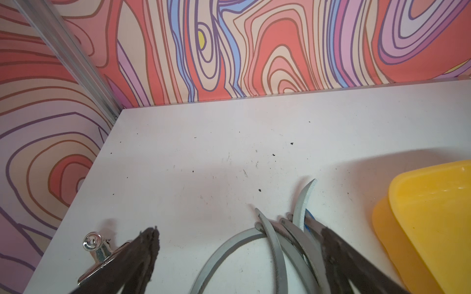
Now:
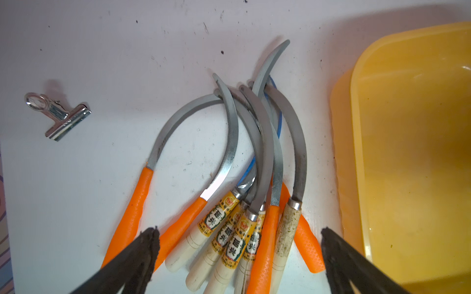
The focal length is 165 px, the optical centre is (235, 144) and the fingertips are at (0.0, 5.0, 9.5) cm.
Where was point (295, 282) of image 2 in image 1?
out of view
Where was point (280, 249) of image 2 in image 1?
out of view
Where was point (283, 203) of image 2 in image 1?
out of view
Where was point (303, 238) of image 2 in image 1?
out of view
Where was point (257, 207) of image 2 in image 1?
out of view
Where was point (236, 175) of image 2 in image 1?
out of view
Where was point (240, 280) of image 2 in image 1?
out of view
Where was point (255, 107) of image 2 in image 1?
[300, 240]
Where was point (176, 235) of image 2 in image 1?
out of view
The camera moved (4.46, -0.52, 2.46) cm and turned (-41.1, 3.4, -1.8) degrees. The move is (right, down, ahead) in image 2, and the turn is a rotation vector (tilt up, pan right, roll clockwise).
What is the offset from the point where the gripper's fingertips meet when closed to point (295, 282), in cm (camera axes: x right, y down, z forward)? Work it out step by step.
Match in image 1: out of view, so can't triangulate
Estimated depth ~ 24.7 cm
Right of the camera ~ 9.0 cm
Down from the camera ~ 19.4 cm
Offset = (right, down, depth) - fingertips = (9.0, 19.4, 24.7) - (0.0, 5.0, 9.5) = (9.0, 14.4, 15.2) cm
Between the fingers? no
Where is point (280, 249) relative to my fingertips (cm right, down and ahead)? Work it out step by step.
Match in image 1: out of view, so can't triangulate
Estimated depth ~ 21.9 cm
Right of the camera ~ 6.0 cm
Down from the camera ~ 13.0 cm
Offset = (right, down, depth) - fingertips = (6.0, 13.0, 21.9) - (0.0, 5.0, 9.5) = (6.0, 8.0, 12.4) cm
Between the fingers? no
